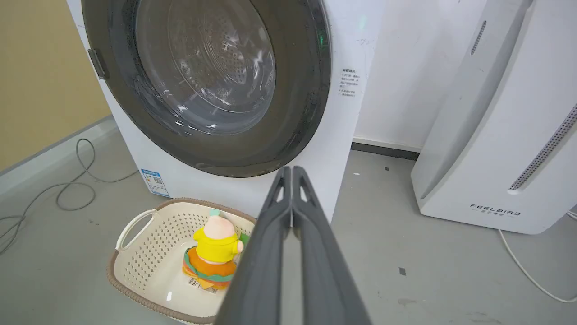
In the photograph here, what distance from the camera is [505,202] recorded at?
0.62 m

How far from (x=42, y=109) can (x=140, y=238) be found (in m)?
0.80

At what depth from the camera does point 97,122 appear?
105.2 cm

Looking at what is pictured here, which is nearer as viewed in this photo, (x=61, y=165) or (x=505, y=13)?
(x=505, y=13)

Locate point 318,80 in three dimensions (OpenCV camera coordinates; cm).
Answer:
(4.8, -11.9, 33.3)

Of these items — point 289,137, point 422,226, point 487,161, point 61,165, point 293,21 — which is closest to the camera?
point 293,21

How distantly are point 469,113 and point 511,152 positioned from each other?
0.14 meters

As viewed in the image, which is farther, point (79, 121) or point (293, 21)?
point (79, 121)

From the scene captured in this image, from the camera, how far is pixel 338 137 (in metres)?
0.44

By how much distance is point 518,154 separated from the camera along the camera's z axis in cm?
51.8

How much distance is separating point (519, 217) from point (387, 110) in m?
0.55

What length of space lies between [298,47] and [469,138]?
1.740 ft

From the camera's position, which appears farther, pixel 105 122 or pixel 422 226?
pixel 105 122

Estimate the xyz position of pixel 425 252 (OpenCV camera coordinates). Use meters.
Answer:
(0.414, 0.276, 0.649)

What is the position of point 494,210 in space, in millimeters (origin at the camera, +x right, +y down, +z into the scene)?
(631, 155, 649)

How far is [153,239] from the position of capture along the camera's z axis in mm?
548

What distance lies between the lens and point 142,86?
0.48 m

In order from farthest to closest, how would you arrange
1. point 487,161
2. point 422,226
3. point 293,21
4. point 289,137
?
point 422,226, point 487,161, point 289,137, point 293,21

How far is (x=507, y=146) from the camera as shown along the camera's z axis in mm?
516

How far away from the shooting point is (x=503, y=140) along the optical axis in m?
0.51

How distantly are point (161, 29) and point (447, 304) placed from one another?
909 mm

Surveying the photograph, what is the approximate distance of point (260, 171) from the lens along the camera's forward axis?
0.48 meters

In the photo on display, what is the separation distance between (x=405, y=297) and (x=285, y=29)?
65.9 cm
